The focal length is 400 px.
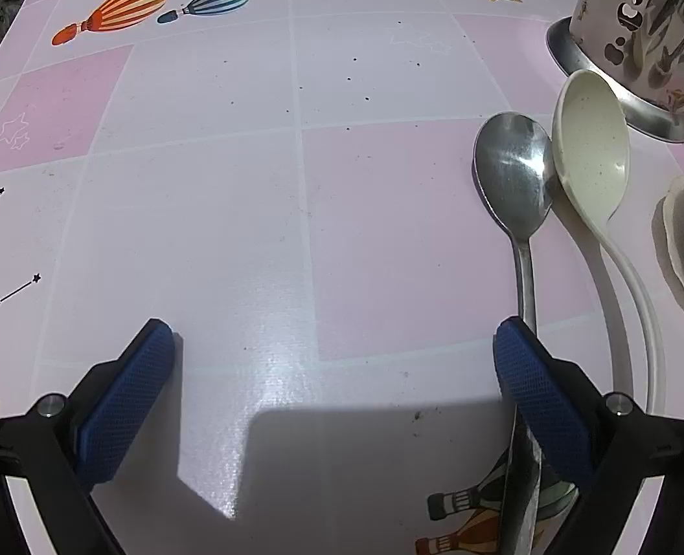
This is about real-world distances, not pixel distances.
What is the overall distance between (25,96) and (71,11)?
9.9cm

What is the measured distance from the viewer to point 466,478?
102 millimetres

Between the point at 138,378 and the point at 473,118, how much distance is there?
0.535ft

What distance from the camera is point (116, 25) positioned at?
199 millimetres

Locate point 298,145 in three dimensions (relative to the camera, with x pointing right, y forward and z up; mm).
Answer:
(-18, 153, 53)

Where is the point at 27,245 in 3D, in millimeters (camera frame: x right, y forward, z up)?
(-134, 130, 7)

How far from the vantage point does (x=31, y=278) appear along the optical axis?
0.408 ft

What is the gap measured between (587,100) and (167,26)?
0.239m

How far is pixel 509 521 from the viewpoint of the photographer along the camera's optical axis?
9.1 cm

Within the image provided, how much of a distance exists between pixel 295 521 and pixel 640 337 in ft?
0.433

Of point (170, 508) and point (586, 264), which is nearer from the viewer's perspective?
point (170, 508)

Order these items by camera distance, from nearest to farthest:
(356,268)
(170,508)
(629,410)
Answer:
1. (629,410)
2. (170,508)
3. (356,268)

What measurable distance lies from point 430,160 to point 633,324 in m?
0.104

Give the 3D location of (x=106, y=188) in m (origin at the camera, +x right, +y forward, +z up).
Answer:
(-0.099, 0.143, 0.034)

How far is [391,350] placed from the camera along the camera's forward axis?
119mm

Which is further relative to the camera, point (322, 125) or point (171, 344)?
point (322, 125)

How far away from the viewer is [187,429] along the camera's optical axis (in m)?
0.107

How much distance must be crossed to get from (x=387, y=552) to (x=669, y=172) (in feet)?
0.696

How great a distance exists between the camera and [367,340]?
120 millimetres

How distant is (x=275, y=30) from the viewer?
19.0 centimetres

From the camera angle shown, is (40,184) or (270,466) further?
(40,184)

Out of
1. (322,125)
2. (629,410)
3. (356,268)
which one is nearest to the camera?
(629,410)

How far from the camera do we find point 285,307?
12.5cm
